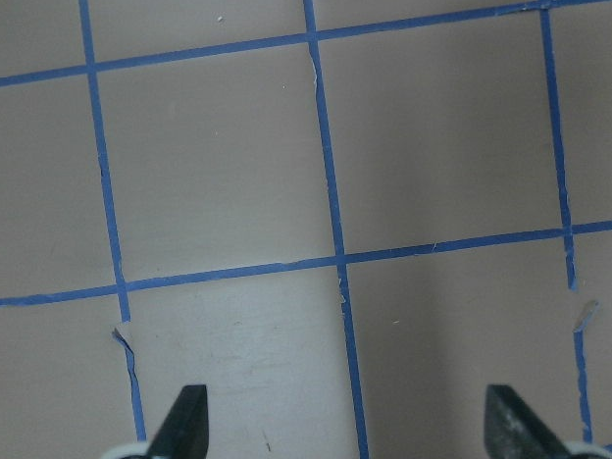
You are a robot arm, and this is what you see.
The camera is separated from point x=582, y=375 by 0.484m.
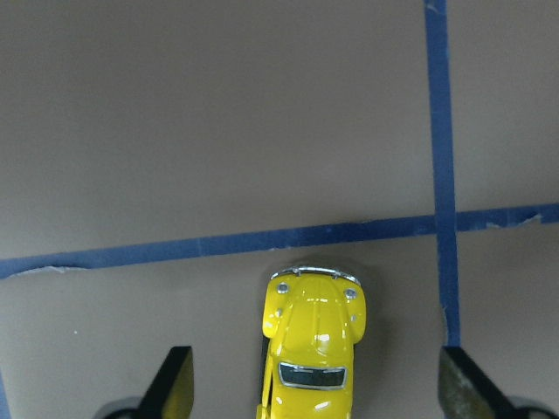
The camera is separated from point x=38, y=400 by 0.214m.
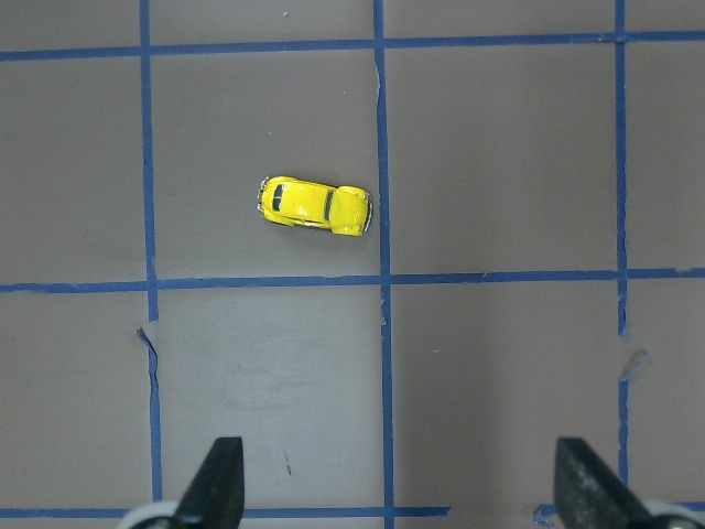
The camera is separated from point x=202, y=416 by 0.527m.
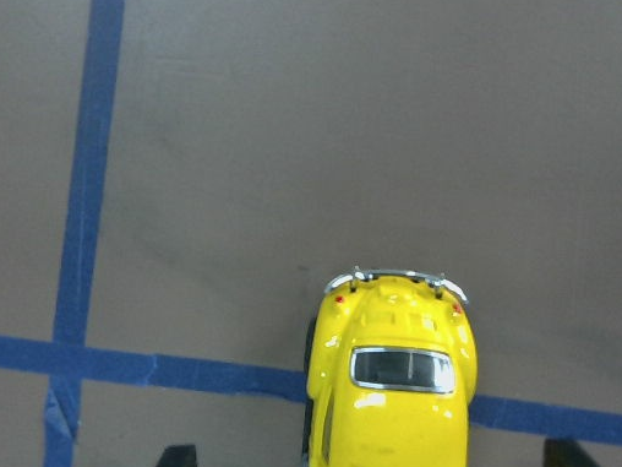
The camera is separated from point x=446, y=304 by 0.150m.
